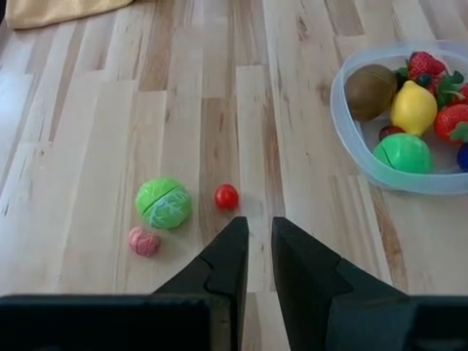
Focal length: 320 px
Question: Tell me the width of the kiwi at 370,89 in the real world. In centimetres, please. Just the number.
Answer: 4.9

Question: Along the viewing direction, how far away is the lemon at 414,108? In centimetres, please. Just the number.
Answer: 30.5

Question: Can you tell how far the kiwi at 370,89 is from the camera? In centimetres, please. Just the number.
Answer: 31.4

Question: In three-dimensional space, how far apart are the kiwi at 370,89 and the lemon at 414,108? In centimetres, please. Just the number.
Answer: 4.6

